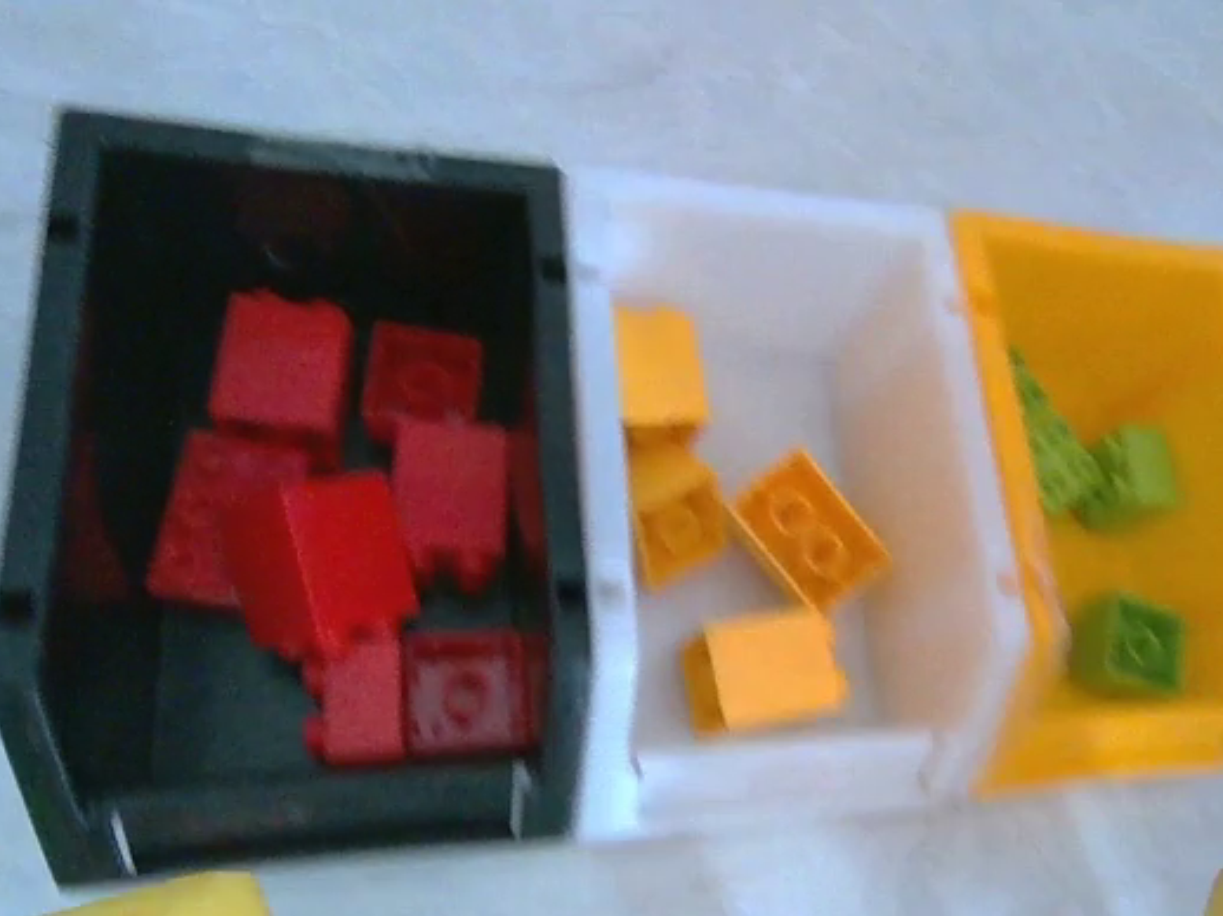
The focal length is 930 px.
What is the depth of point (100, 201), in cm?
21.7
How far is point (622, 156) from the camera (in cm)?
35.9
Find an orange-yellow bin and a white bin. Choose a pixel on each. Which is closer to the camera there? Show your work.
Orange-yellow bin: pixel (1167, 711), depth ≈ 30.1 cm
White bin: pixel (766, 766), depth ≈ 25.8 cm
Depths: 25.8 < 30.1
Answer: white bin
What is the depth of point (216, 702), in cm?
25.8
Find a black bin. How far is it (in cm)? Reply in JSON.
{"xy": [81, 711], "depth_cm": 20.5}
